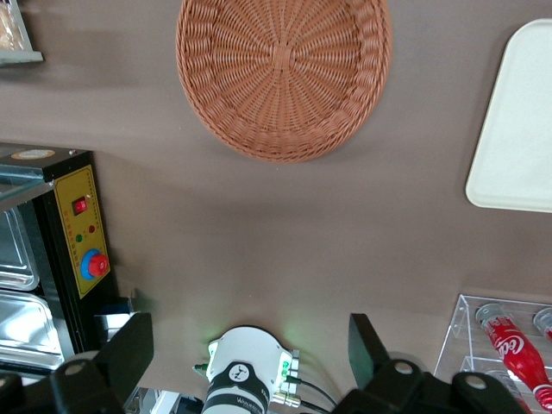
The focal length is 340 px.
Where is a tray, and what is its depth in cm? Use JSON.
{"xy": [522, 129], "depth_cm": 49.4}
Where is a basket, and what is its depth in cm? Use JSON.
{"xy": [284, 69], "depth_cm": 50.0}
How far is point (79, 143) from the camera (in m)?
0.608
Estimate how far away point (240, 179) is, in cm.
59.3
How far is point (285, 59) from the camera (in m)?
0.495
